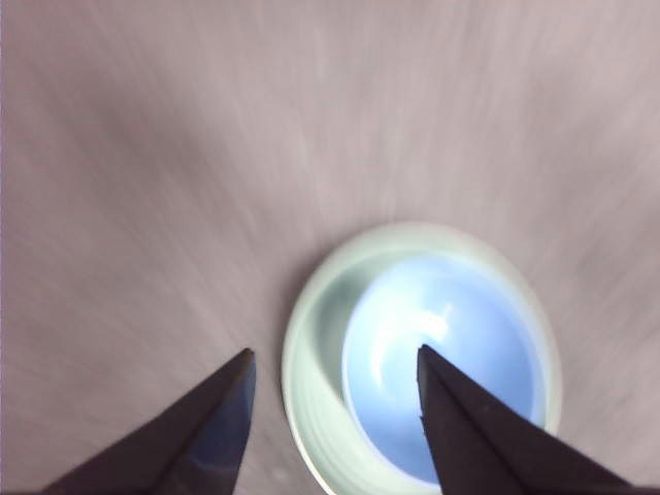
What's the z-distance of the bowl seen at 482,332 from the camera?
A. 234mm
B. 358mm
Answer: B
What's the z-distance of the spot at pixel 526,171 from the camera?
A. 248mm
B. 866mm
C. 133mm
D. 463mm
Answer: D
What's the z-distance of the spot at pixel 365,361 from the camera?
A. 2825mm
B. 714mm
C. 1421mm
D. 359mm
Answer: D
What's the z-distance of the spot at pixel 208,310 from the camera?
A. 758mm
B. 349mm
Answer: B
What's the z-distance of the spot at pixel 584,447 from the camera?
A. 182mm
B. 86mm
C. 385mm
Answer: C
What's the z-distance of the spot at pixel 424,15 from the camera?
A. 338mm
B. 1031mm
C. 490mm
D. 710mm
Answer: C
